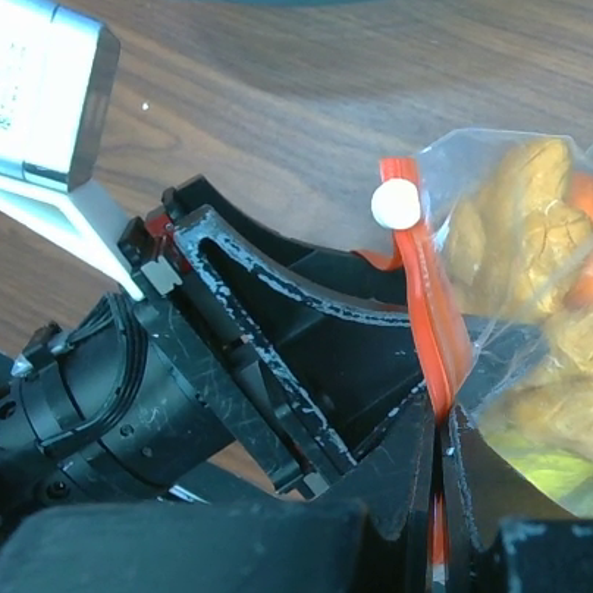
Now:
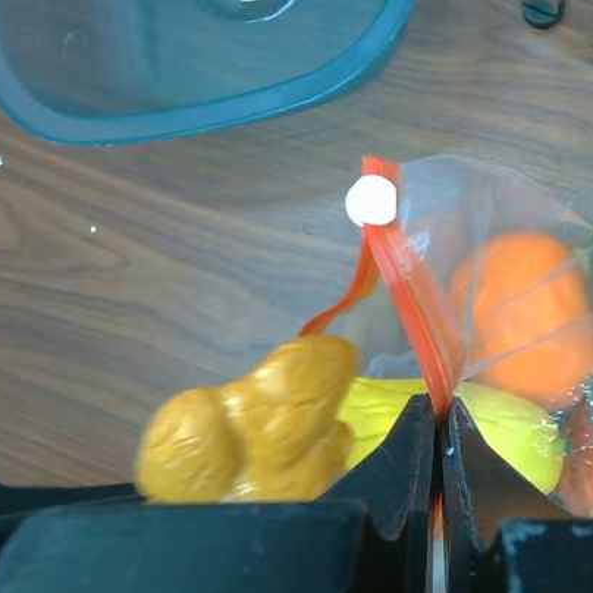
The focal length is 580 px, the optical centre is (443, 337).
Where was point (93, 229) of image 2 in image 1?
[145, 106]
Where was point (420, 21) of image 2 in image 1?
out of view
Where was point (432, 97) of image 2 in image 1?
[522, 0]
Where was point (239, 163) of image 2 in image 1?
[311, 50]
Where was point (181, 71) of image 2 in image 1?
out of view
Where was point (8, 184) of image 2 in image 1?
hidden
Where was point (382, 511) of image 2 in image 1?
on the gripper
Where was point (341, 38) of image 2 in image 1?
out of view
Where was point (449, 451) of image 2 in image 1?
on the gripper
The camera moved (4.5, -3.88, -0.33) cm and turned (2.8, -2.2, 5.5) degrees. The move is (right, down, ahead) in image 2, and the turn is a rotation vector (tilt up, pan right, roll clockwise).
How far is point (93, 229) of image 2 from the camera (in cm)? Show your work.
In image 1: (145, 106)
Lens distortion: small
Without the rotation = (145, 106) rotated by (-2.8, 2.2, -5.5) degrees = (159, 170)
Shift in x = 159 - 93 = 66 px
Pixels from centre = 159 - 443 = -284 px
Depth = (focal length * move right - pixels from centre * move ahead) / shift = (580 * 4.5 - (-284) * (-0.33)) / 66 = (2610 - 93.72) / 66 = 2516.28 / 66 = 38.1 cm
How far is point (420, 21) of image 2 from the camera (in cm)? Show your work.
In image 1: out of view, so can't triangulate
Depth ≈ 32.7 cm
